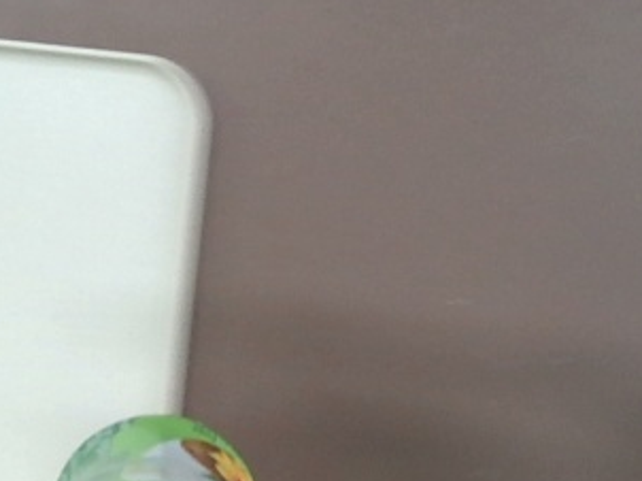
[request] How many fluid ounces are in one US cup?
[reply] 8 fluid ounces
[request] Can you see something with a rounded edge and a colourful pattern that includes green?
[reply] Yes
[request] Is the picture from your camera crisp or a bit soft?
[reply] A bit soft
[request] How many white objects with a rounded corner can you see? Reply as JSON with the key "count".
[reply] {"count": 1}
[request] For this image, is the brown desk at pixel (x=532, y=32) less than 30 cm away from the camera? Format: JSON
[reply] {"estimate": false}
